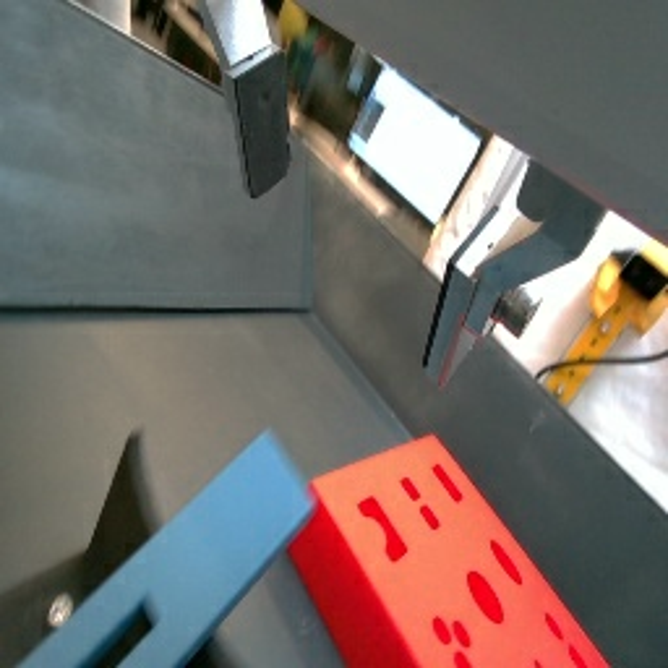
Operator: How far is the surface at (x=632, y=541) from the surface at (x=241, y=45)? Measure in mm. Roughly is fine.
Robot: The distance is about 552 mm.
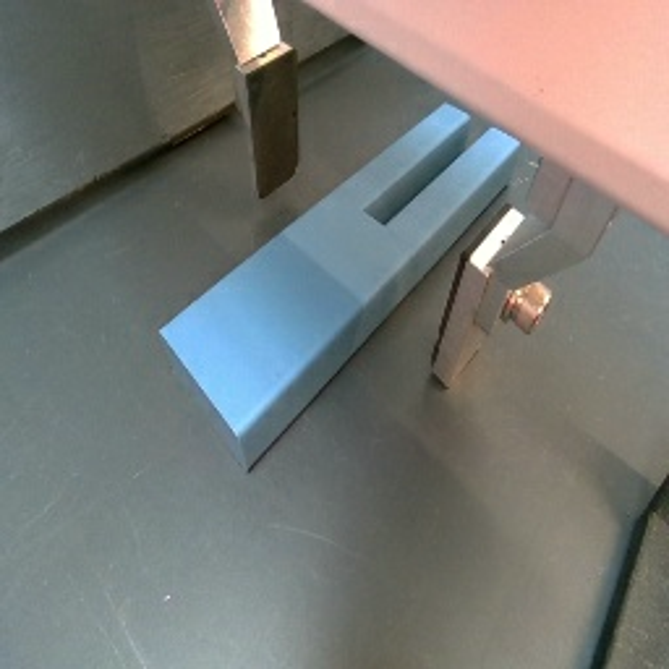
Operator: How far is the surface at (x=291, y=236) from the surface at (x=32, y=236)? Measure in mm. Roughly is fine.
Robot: The distance is about 109 mm.
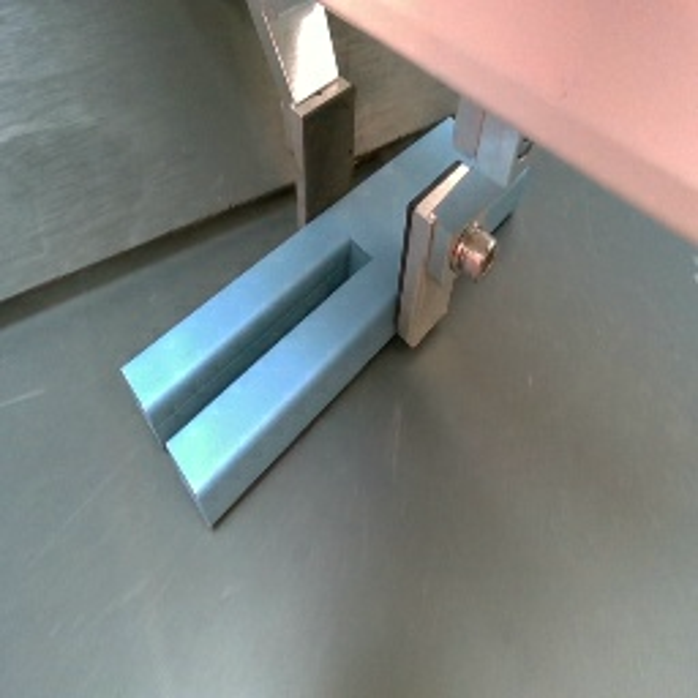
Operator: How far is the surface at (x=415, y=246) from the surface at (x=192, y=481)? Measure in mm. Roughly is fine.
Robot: The distance is about 70 mm.
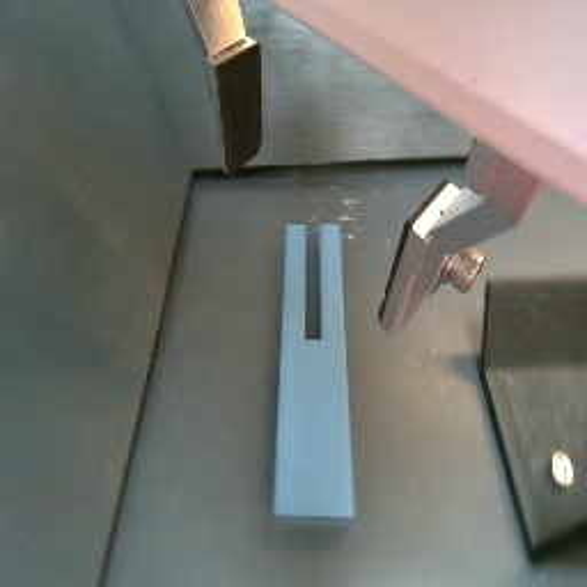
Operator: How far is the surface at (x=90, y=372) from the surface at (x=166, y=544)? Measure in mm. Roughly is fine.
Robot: The distance is about 81 mm.
